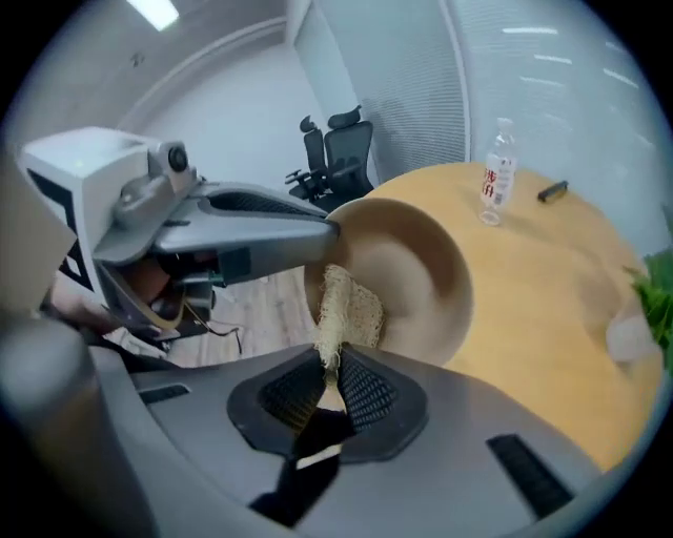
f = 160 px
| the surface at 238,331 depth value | 126.0 cm. |
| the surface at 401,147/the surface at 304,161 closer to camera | The surface at 401,147. |
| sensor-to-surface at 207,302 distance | 9.9 cm. |
